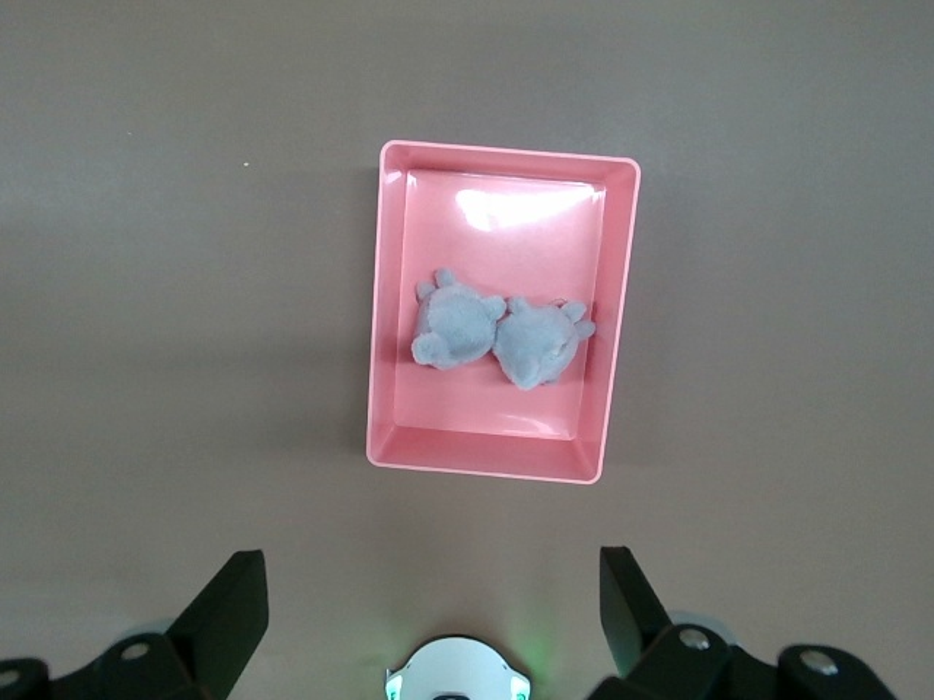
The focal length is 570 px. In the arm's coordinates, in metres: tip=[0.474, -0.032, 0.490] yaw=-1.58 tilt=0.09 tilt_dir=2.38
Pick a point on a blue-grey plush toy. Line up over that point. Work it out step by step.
Blue-grey plush toy: pixel (456, 331)
Where the gripper would land: (481, 333)
Error right in the picture ≈ -0.026 m
Error up in the picture ≈ 0.004 m
Picture right, in the arm's axes = (cos(yaw), sin(yaw)) = (cos(-1.58), sin(-1.58)) = (-0.009, -1.000)
Picture up, in the arm's axes = (-sin(yaw), cos(yaw)) = (1.000, -0.009)
Move = error right × picture right + error up × picture up = -0.026 × (-0.009, -1.000) + 0.004 × (1.000, -0.009) = (0.004, 0.026) m
Goal = tip + move = (0.474, -0.032) + (0.004, 0.026) = (0.478, -0.006) m
Length of the move = √(0.004² + 0.026²) = 0.026 m
Lined up before the move (within 0.02 m)? 0.026 ≥ 0.02, so no
